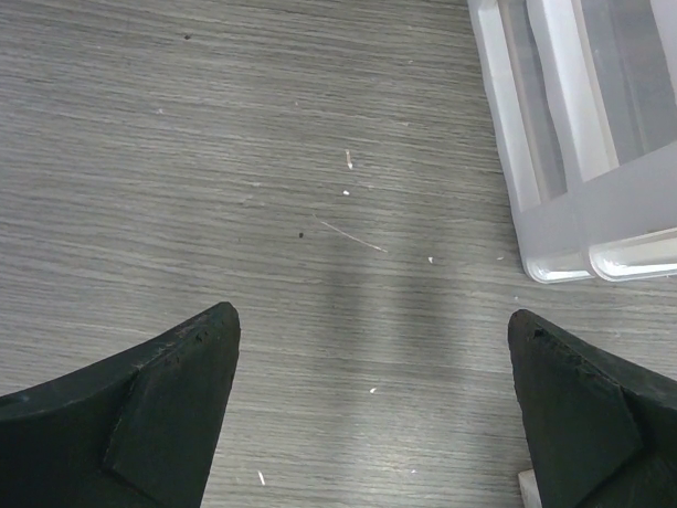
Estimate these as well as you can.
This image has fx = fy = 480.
point column 91, row 209 camera depth:
25.0cm.
point column 145, row 461 camera depth:
9.2cm.
point column 412, row 451 camera depth:
23.6cm.
point column 628, row 394 camera depth:
7.6cm.
point column 573, row 287 camera depth:
24.0cm.
point column 107, row 257 camera depth:
24.8cm.
distance from camera to point column 664, row 400:
7.2cm.
point column 145, row 461 / point column 412, row 451 distance:
17.2cm.
